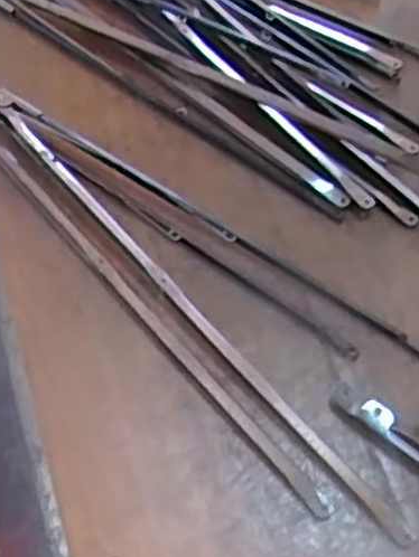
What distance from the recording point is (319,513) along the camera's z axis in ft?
0.696

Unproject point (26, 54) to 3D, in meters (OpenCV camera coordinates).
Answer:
(-0.067, -0.082, 0.289)

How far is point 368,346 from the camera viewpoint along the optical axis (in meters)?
0.233

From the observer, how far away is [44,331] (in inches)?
9.42

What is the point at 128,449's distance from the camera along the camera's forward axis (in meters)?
0.221

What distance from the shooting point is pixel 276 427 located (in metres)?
0.222

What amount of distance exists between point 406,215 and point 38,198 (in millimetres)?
115

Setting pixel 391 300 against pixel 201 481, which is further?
pixel 391 300

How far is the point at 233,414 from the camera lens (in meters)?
0.225

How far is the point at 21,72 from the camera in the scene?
11.29 inches

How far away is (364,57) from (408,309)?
0.316ft

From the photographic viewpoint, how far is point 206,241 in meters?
0.246

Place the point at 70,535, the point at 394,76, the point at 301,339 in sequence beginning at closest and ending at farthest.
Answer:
the point at 70,535 → the point at 301,339 → the point at 394,76

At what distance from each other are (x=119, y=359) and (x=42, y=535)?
1.92 inches

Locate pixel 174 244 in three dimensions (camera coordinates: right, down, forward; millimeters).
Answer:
(-11, -11, 248)

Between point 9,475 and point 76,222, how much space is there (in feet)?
0.253

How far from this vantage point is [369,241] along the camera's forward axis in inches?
9.83

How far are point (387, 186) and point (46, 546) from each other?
140 millimetres

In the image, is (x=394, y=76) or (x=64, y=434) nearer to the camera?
(x=64, y=434)

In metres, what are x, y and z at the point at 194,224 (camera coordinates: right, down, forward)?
(-0.005, -0.017, 0.248)

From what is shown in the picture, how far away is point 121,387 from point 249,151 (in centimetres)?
8.7

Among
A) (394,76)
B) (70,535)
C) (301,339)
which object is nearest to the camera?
(70,535)

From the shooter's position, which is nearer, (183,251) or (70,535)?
(70,535)
